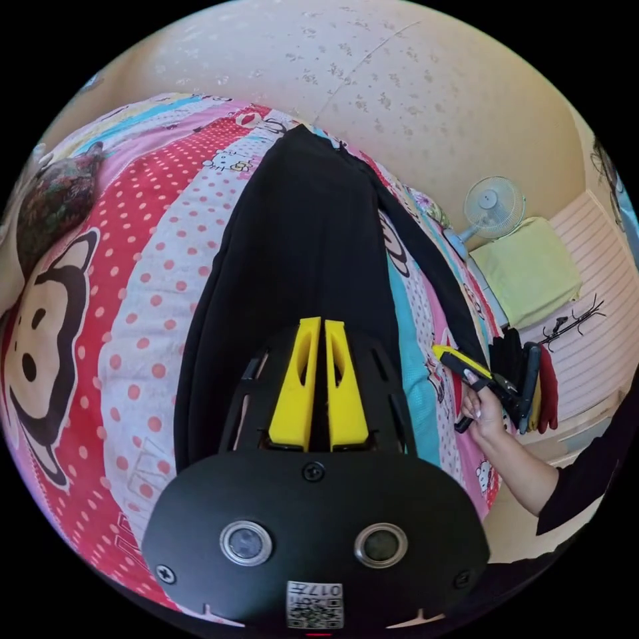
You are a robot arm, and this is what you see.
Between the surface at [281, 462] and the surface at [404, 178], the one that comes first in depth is the surface at [281, 462].
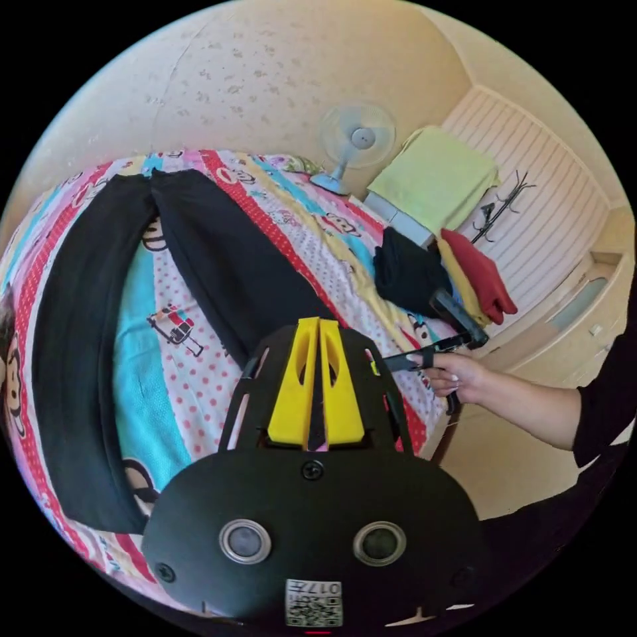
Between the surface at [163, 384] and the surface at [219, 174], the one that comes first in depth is the surface at [163, 384].
